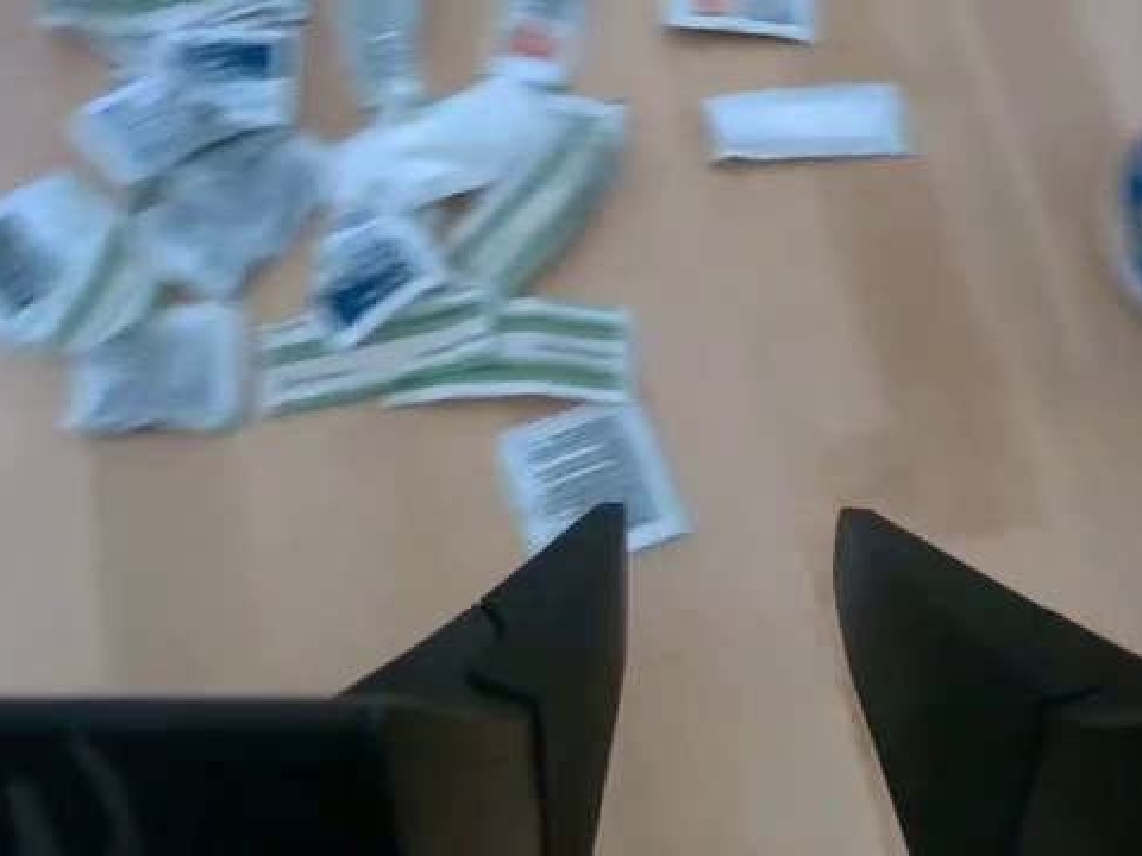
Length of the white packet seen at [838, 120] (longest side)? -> Around 8.4cm, longest side.
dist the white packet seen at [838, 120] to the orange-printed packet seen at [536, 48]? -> My estimate is 12.5cm.
